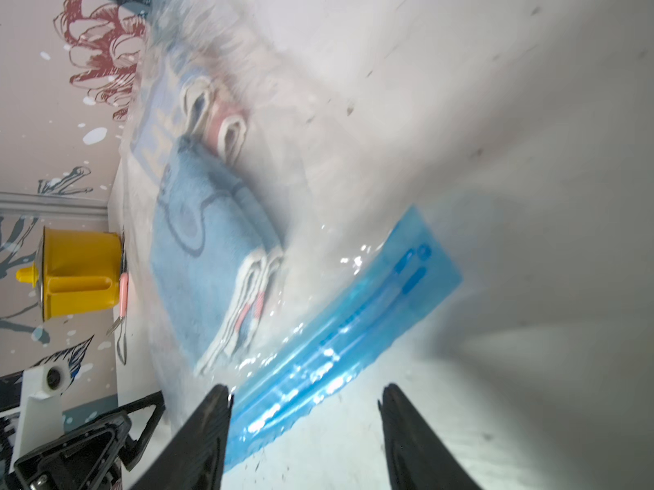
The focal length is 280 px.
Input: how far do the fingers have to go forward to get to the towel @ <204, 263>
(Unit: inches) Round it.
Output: 4 in.
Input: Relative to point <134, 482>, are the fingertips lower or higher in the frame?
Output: Higher.
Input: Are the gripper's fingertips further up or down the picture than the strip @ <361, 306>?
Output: Down.
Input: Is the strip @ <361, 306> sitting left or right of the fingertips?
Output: Right.
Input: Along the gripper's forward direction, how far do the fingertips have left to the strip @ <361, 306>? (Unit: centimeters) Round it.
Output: 4 cm.
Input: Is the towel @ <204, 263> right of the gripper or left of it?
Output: Left.
